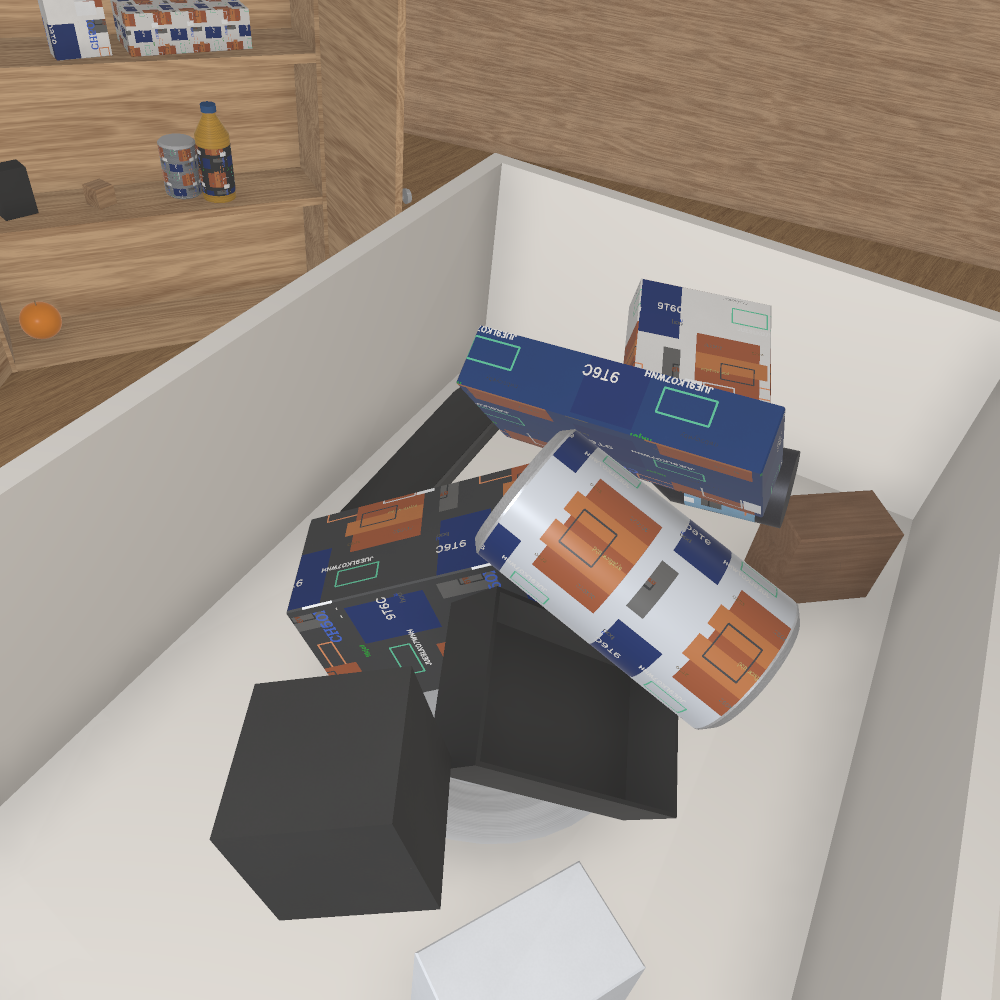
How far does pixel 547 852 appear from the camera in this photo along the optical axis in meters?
0.43

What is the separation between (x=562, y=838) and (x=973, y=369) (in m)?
0.40

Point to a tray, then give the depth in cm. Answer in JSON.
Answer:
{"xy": [551, 714], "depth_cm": 40.2}

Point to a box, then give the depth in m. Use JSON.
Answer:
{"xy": [701, 338], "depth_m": 0.510}

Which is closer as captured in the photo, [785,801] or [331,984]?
[331,984]

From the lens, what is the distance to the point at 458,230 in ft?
2.02

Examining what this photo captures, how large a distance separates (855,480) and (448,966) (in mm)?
478

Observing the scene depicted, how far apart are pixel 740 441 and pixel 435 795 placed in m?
0.22

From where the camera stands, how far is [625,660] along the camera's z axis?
0.33 metres

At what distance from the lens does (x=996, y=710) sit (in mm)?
317

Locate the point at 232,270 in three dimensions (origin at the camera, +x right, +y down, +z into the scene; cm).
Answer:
(-64.1, -55.0, 204.0)

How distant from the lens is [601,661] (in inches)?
17.07

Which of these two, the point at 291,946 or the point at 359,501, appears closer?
the point at 291,946

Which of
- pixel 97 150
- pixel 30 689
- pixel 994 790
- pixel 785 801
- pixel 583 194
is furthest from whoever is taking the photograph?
pixel 97 150

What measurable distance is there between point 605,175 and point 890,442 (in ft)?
7.96

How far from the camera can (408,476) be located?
57.1 cm

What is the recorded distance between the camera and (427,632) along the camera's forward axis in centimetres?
41.5

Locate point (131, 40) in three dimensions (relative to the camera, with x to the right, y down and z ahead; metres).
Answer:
(-0.659, -0.822, 1.522)

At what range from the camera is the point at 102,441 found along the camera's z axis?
38.5cm
